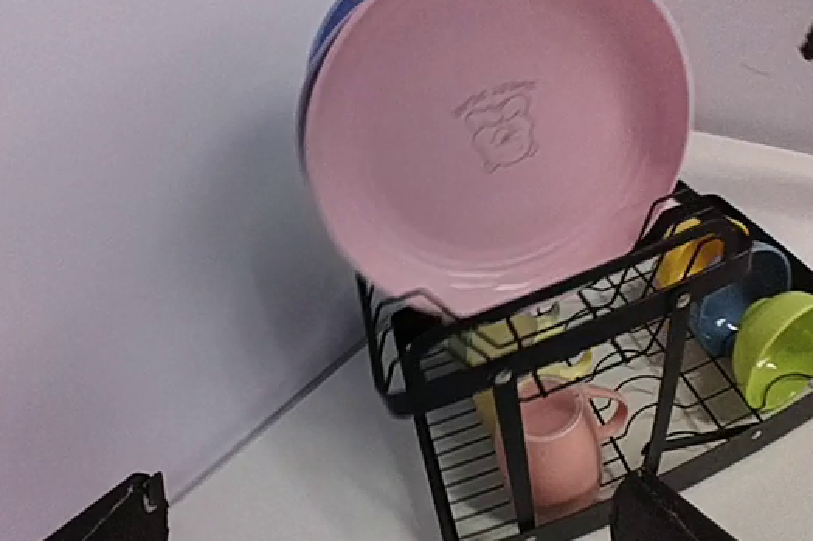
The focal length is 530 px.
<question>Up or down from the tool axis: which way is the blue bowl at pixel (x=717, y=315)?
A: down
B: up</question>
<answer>A</answer>
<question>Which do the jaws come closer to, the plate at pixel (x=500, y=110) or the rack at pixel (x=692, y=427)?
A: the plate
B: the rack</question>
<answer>A</answer>
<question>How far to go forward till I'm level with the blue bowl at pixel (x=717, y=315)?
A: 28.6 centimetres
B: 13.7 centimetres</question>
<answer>A</answer>
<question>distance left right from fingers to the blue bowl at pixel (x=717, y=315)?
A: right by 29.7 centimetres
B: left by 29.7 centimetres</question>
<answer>A</answer>
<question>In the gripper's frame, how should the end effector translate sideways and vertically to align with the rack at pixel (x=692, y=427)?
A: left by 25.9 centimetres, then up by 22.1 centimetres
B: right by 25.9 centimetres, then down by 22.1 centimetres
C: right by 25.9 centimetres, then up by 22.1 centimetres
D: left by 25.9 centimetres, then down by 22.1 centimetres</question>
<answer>B</answer>
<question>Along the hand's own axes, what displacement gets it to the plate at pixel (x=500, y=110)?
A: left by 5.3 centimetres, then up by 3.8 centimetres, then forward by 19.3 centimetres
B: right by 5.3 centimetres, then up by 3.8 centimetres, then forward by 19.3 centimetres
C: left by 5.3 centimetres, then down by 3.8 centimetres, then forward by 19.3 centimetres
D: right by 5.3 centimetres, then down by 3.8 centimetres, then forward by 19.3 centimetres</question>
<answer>B</answer>
